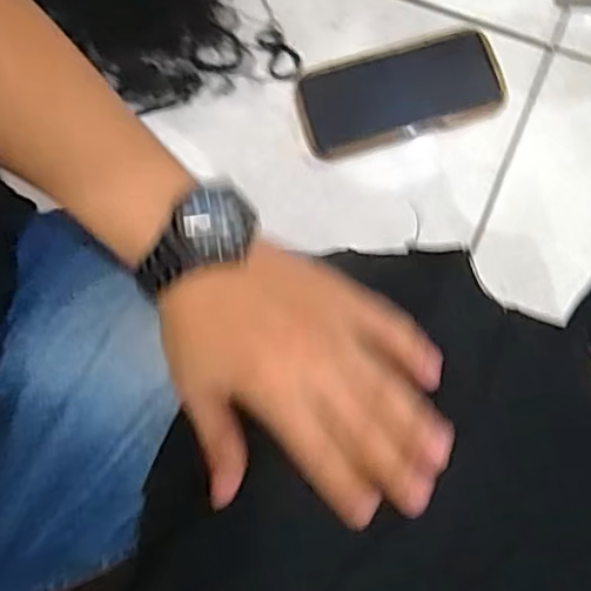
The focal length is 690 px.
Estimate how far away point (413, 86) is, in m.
0.58
